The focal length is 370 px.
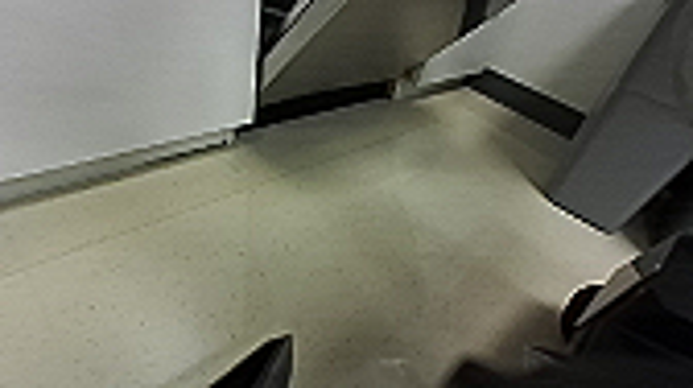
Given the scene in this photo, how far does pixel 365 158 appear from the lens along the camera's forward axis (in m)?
1.090

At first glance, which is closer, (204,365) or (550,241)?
(204,365)

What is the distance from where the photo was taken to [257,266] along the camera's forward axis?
0.714 metres

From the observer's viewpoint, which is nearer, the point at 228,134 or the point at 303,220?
the point at 303,220

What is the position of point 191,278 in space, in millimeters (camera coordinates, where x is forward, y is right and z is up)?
(668, -276, -151)

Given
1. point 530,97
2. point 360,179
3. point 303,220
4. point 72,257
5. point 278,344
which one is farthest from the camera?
point 530,97

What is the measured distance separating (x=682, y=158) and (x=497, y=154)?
0.487m

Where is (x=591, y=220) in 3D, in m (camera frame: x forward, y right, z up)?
(1.069, 0.702, -0.076)

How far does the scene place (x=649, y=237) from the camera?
1080 mm

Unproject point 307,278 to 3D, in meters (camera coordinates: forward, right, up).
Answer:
(0.713, -0.074, -0.161)

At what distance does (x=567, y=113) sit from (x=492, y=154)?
1.628 feet

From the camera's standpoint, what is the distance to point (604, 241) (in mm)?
1017

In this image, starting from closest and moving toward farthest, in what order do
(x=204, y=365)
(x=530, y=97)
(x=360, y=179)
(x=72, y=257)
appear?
1. (x=204, y=365)
2. (x=72, y=257)
3. (x=360, y=179)
4. (x=530, y=97)

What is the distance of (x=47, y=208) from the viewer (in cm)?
73.3

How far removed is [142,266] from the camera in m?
0.670

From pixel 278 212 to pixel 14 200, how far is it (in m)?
0.513

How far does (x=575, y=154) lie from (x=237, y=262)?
0.924m

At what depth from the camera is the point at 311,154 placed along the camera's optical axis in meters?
1.048

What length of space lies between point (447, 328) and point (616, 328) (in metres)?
0.284

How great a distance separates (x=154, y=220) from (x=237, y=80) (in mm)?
370

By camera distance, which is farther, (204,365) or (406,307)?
(406,307)

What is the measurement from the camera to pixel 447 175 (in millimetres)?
1114

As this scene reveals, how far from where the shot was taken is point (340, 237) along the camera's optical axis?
0.817 meters
